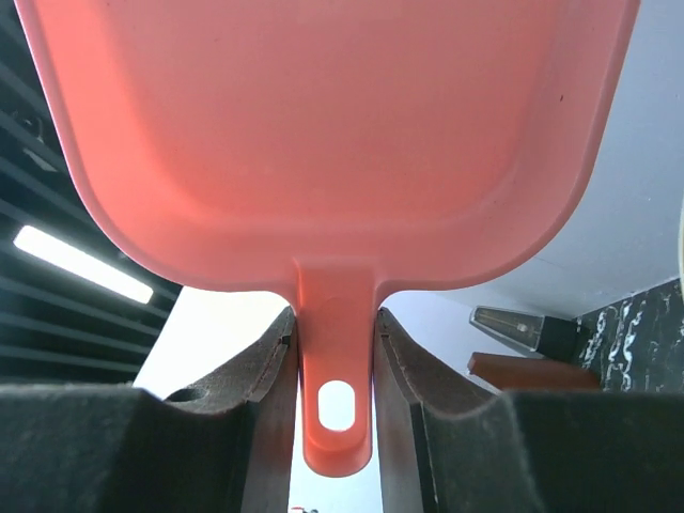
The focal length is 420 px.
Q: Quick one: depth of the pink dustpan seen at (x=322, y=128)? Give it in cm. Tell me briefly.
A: The pink dustpan seen at (x=322, y=128) is at a depth of 13.3 cm.
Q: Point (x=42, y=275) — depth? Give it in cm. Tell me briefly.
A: Relative to the camera, point (x=42, y=275) sits at a depth of 232.6 cm.
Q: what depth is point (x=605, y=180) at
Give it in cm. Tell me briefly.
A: The camera sees point (x=605, y=180) at a depth of 45.9 cm.
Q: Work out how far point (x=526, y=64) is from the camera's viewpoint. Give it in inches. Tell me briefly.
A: Point (x=526, y=64) sits 4.8 in from the camera.
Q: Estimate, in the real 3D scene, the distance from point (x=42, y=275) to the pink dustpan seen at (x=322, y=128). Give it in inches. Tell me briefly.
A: The estimated distance from the pink dustpan seen at (x=322, y=128) to point (x=42, y=275) is 108.8 in.
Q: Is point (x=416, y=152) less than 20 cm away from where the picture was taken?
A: Yes.
